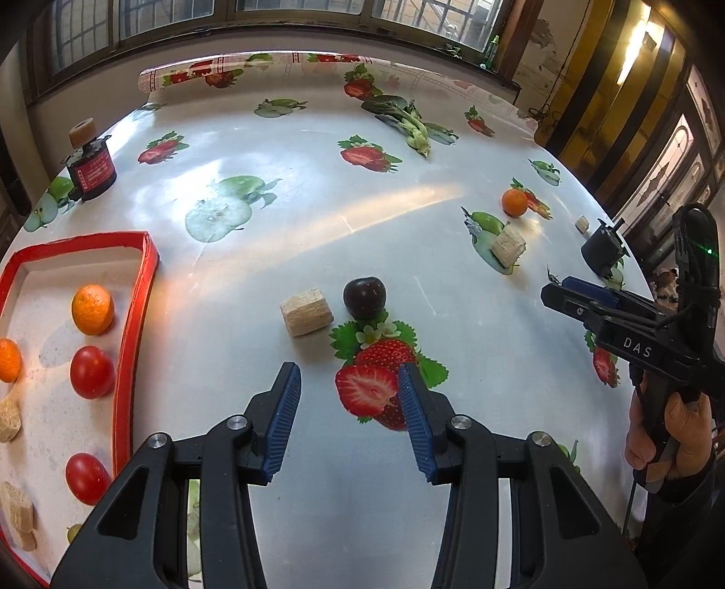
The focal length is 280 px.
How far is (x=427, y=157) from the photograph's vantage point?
33.3cm

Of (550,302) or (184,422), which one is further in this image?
(550,302)

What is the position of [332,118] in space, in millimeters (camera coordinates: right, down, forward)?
(-23, -267, 357)

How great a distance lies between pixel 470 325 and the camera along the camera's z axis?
0.200m

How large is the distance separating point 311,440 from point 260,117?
1.337 ft

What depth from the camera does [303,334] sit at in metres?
0.168

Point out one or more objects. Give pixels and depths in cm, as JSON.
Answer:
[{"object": "dark round plum", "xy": [364, 297], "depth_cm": 17.2}, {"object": "red-rimmed tray", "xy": [136, 317], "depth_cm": 13.6}, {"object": "pale straw-coloured cube", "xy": [306, 313], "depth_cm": 15.9}, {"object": "fruit-print tablecloth", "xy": [317, 218], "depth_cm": 23.0}]

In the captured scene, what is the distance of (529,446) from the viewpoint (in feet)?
0.200

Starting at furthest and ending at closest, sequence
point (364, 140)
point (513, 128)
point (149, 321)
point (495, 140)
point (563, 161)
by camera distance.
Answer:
point (563, 161) > point (513, 128) > point (495, 140) > point (364, 140) > point (149, 321)

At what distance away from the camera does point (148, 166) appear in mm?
244

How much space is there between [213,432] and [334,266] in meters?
0.153

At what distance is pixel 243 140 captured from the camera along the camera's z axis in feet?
0.948

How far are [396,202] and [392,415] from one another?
7.72 inches

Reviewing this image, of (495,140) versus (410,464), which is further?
(495,140)

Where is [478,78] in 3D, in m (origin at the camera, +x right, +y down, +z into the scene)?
(0.596, -1.000, 0.877)

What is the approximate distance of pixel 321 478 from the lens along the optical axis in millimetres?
129

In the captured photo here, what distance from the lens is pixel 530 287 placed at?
0.238 meters

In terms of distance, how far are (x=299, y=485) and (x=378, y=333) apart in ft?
0.352
